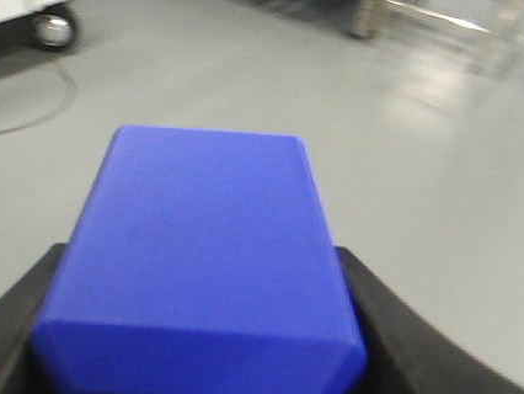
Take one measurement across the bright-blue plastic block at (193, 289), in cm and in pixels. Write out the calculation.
True size ≈ 4.5 cm
Endpoints: (49, 289), (346, 289)
Size in pixels = 346 - 49 = 297 px
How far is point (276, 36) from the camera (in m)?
2.758
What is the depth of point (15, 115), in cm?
197.8
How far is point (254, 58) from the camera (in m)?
2.539
